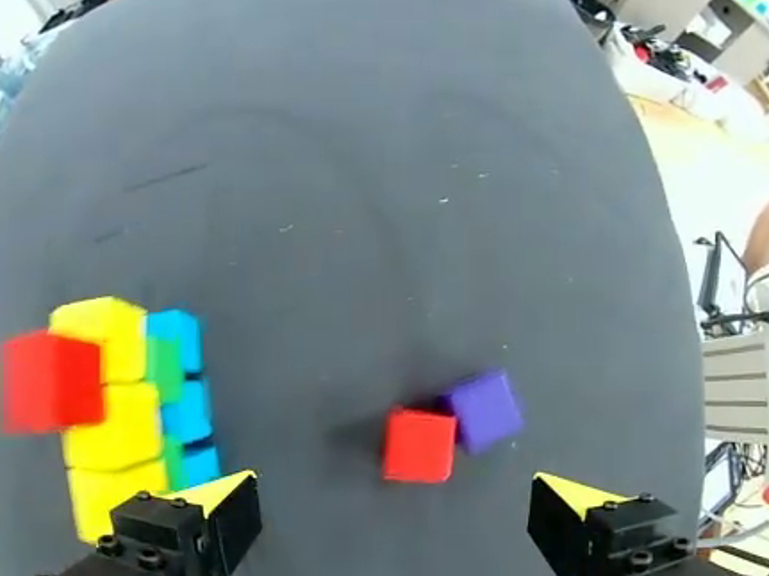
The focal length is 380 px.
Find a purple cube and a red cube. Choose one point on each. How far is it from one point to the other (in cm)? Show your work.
Purple cube: at (484, 403), depth ≈ 17.2 cm
Red cube: at (420, 439), depth ≈ 16.3 cm
Offset across the image ≈ 3.4 cm
Depth offset = 17.2 − 16.3 = 0.9 cm
Distance = √(offset across the image² + depth offset²) = √(3.4² + 0.9²) = 3.5 cm
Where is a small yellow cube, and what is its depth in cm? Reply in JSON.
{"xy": [95, 493], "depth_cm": 9.8}
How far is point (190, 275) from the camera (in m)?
0.200
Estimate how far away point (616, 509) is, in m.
0.069
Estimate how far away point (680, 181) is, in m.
1.106
